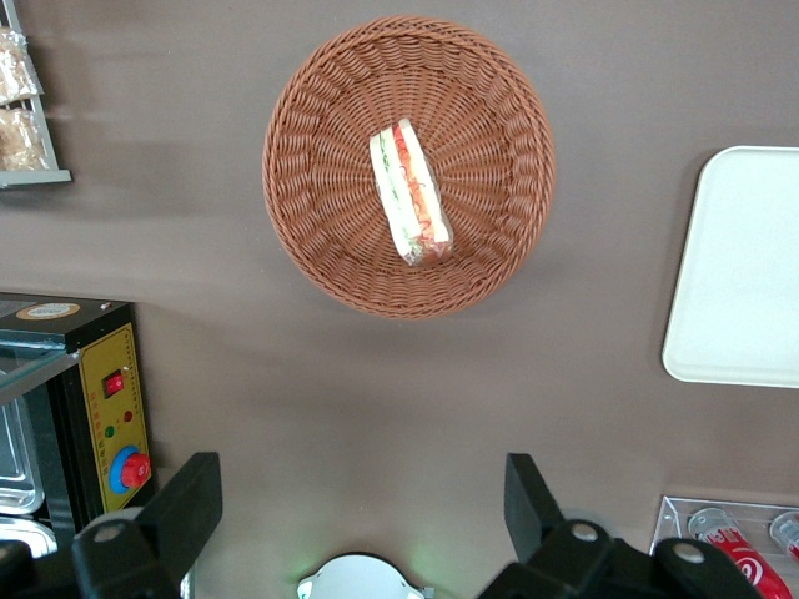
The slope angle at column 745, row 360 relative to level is 0°.
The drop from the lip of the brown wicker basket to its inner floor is 4.3cm.
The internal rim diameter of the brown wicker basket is 27.2cm.
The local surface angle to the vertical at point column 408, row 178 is 51°.
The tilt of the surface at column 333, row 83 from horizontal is 58°.
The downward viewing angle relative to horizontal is 72°.
